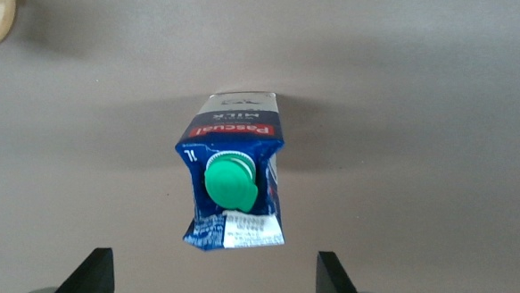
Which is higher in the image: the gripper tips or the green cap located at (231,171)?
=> the green cap located at (231,171)
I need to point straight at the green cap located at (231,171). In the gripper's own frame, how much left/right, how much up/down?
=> 0.7 cm right, then 4.0 cm up
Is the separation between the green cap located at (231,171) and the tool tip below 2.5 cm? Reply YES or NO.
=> NO
